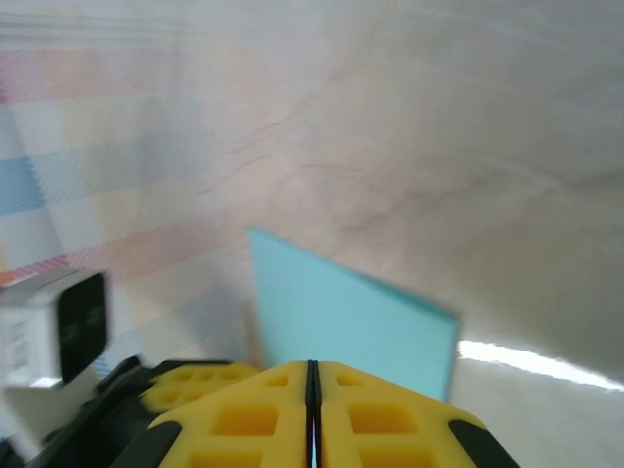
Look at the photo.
* **the spot at (108, 254) z-depth:** 384mm
* **the spot at (153, 239) camera range:** 264mm
* **the spot at (426, 237) camera distance:** 100mm
* **3D distance between the spot at (72, 424) and the spot at (405, 301):** 152mm
* **the spot at (405, 301) camera distance:** 112mm
* **the spot at (72, 424) camera distance:** 163mm
